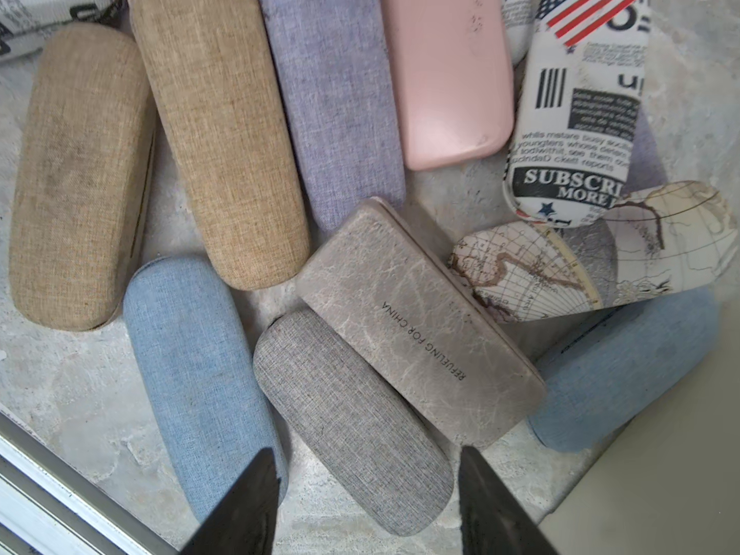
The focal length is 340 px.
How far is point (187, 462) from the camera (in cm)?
20.0
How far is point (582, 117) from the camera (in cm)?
18.9
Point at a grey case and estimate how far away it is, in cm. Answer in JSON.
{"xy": [348, 420], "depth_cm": 20.9}
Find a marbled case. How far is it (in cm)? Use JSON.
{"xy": [418, 323], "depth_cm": 19.9}
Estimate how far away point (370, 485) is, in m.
0.214
